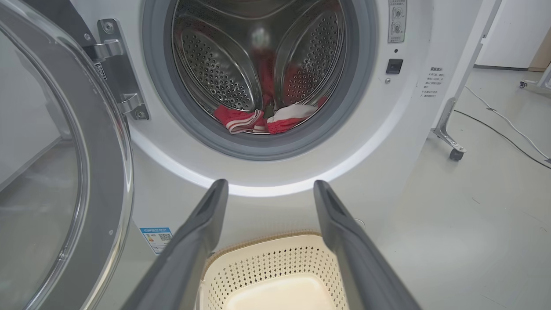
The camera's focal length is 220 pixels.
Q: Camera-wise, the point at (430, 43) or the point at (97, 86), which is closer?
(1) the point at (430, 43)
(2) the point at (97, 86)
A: (2)
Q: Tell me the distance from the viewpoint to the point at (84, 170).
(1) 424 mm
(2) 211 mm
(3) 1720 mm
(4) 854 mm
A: (2)
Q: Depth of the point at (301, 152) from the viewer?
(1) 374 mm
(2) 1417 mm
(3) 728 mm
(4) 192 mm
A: (1)
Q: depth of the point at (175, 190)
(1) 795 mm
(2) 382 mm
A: (2)
